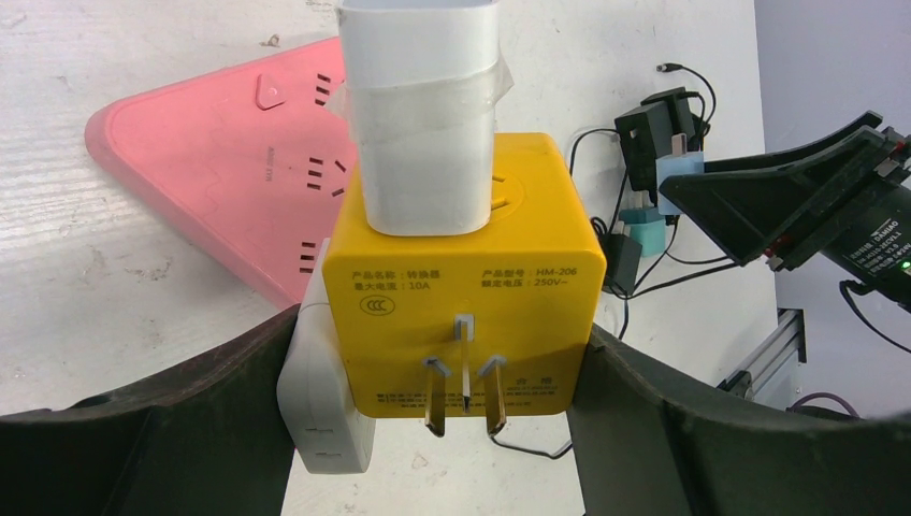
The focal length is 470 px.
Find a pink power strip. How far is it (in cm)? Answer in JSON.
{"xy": [226, 145], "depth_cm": 19.8}
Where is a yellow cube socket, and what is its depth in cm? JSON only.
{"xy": [501, 284], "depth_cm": 9.7}
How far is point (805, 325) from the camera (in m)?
0.743
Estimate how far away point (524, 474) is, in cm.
37.8
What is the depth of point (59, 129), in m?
0.197
